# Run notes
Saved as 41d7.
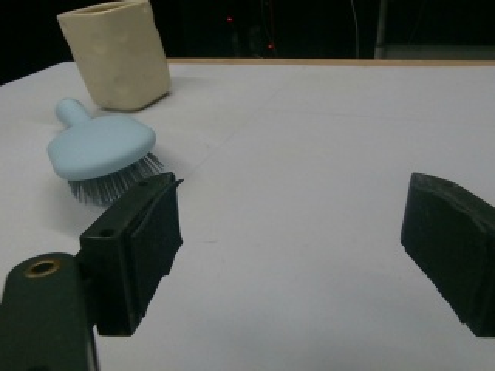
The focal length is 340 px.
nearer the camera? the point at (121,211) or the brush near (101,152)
The point at (121,211).
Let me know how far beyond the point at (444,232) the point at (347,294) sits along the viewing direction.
7.3 cm.
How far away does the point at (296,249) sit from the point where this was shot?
18.4 cm.
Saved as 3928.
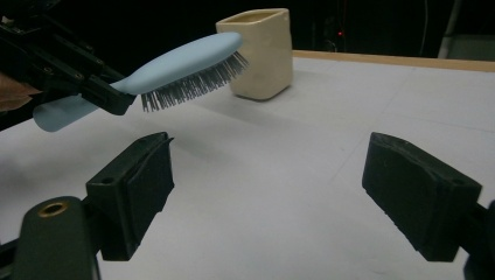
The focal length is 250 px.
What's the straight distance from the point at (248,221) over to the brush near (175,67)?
14.0 cm.
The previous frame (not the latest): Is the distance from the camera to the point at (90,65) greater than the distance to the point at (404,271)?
Yes.
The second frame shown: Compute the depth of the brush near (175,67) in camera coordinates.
21.4 cm.
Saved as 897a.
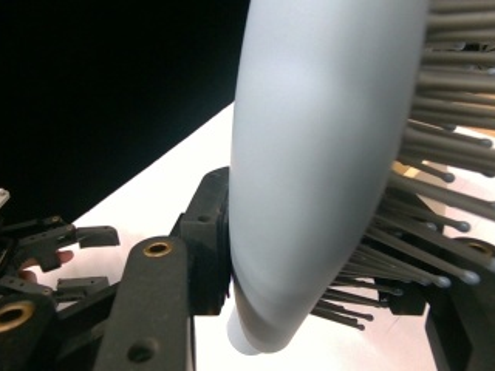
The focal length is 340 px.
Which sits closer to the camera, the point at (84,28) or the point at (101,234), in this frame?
The point at (101,234).
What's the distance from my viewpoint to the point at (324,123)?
4.6 cm.
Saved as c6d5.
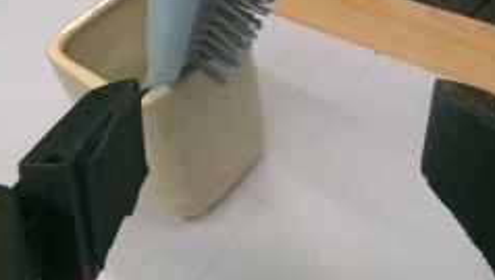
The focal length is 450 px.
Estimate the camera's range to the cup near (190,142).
21.3 cm.
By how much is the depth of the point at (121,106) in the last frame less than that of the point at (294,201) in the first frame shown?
12.8 cm.
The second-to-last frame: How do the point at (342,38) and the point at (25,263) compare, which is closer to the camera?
The point at (342,38).
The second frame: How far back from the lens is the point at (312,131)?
28.2 cm.
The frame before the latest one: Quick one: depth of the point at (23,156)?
95.7 cm.
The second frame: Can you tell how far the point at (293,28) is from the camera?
168.6 cm.
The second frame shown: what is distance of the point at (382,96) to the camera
31.9 cm.
